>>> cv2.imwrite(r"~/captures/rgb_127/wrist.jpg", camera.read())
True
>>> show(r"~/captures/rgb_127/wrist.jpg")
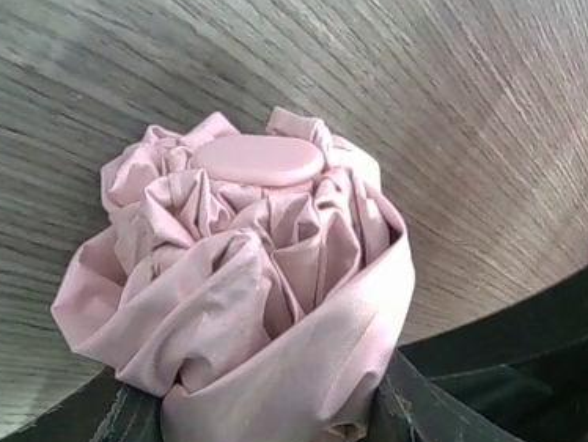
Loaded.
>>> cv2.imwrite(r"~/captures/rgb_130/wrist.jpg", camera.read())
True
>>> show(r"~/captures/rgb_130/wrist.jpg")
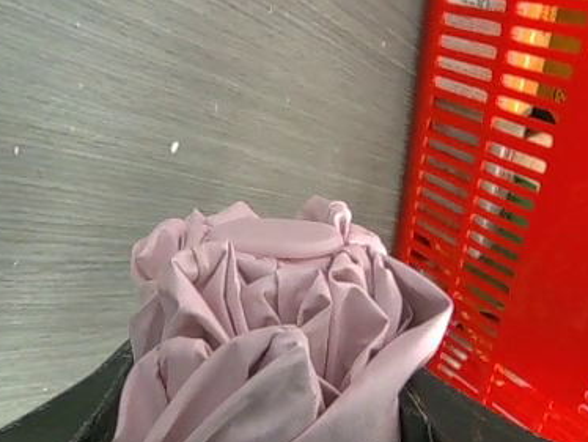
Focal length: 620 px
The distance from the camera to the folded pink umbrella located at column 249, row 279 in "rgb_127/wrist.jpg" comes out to 9.6 centimetres.
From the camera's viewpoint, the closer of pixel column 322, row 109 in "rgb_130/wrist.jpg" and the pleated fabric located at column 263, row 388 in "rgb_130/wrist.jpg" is the pleated fabric located at column 263, row 388 in "rgb_130/wrist.jpg".
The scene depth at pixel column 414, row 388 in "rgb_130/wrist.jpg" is 10.0 centimetres.
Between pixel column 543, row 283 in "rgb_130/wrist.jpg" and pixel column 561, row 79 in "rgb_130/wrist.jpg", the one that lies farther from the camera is pixel column 543, row 283 in "rgb_130/wrist.jpg".
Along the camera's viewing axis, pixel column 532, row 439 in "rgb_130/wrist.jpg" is 7.9 centimetres out.
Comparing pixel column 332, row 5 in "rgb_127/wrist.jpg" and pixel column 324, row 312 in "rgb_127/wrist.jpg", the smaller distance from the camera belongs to pixel column 324, row 312 in "rgb_127/wrist.jpg".
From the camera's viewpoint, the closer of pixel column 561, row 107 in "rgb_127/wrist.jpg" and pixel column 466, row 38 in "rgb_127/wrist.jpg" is pixel column 466, row 38 in "rgb_127/wrist.jpg".
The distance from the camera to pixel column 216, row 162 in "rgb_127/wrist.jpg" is 11.3 centimetres.
